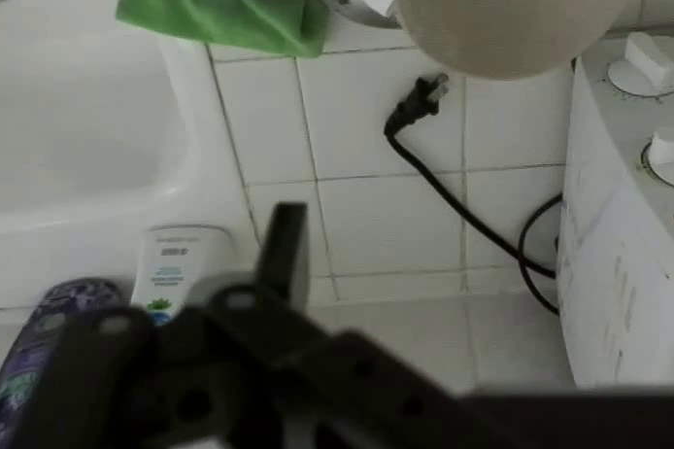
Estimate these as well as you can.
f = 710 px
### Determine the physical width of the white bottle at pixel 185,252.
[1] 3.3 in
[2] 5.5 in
1

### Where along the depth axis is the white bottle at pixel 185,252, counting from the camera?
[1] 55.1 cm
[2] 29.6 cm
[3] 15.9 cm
1

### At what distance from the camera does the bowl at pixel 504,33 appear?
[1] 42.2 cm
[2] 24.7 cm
1

